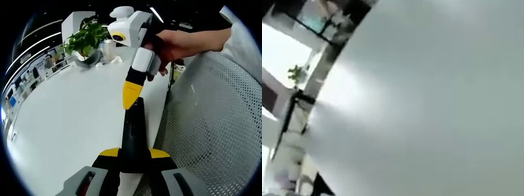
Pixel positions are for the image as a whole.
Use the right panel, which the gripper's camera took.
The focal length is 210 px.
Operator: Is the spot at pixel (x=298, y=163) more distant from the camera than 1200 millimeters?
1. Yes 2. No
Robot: 1
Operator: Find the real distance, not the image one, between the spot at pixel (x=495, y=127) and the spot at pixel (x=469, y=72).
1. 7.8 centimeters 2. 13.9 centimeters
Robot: 1
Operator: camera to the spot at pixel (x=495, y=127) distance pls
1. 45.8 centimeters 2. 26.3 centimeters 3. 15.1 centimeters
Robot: 3
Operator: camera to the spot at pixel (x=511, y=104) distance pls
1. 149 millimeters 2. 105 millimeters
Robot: 1
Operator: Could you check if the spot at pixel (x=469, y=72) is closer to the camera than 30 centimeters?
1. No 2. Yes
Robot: 2
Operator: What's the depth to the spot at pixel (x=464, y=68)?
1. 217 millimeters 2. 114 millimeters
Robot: 1
